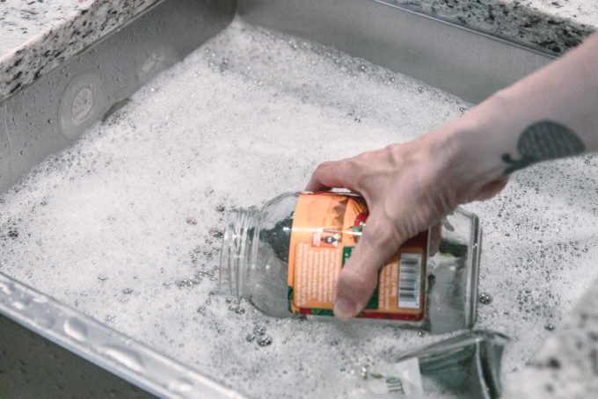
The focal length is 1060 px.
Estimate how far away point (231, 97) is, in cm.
89.0
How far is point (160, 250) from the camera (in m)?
0.749
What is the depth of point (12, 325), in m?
0.620
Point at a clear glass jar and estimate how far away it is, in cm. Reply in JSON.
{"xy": [273, 249], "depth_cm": 67.0}
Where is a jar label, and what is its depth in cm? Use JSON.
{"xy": [331, 252], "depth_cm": 62.1}
